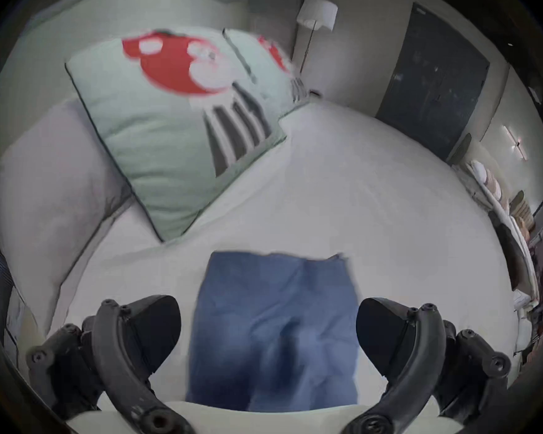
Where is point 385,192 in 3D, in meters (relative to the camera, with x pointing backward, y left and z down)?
(-0.387, -0.292, -0.062)

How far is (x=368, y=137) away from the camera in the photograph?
0.621 m

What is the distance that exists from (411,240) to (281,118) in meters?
0.562

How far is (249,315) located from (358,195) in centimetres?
32.3

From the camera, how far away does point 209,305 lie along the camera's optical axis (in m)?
0.183

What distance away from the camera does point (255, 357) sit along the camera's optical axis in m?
0.149

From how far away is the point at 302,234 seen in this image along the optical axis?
0.906 feet

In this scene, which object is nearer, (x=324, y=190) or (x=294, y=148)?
(x=324, y=190)

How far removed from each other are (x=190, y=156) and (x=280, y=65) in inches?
23.83

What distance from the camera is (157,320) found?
6.2 centimetres

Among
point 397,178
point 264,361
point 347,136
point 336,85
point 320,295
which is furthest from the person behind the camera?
point 336,85

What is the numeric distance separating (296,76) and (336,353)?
3.040ft

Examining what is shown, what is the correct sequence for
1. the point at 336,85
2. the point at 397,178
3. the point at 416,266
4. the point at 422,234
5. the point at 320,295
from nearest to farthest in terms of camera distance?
the point at 320,295 < the point at 416,266 < the point at 422,234 < the point at 397,178 < the point at 336,85

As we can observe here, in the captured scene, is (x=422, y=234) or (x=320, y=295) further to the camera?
(x=422, y=234)

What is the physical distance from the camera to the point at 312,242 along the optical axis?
269mm

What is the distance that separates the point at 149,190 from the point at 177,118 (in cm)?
11.4

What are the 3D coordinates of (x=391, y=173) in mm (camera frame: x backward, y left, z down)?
(-457, -375, -134)

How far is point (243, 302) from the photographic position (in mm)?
190

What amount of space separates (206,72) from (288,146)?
27.4 centimetres

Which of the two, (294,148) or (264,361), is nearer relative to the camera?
(264,361)

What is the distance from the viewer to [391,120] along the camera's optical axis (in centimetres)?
191.4

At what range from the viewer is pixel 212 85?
243 millimetres

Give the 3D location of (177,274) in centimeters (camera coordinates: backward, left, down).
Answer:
(-20.7, 12.6, 7.7)
